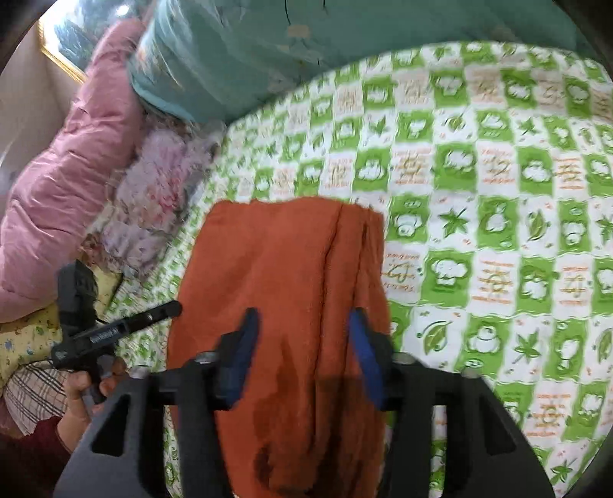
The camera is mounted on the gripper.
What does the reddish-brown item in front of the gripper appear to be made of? Woven fabric.
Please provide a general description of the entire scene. The view shows a bed covered with a green-and-white printed sheet, on which a reddish-brown folded cloth lies near two dark gripper fingers. Pink and teal bundles of fabric are visible towards the upper left and the top. At the left edge, a hand holds a black device that reaches towards the cloth.
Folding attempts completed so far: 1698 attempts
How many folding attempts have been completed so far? 1698 attempts.
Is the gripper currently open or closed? The gripper is open.
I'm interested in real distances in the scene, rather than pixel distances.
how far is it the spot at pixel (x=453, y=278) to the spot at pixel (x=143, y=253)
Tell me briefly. It comes to 56.8 cm.
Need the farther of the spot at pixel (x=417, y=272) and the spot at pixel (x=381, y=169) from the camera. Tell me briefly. The spot at pixel (x=381, y=169) sits farther back.
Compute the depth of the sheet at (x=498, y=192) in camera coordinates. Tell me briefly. About 13.9 cm.
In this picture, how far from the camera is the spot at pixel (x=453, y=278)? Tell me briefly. 15.2 cm from the camera.
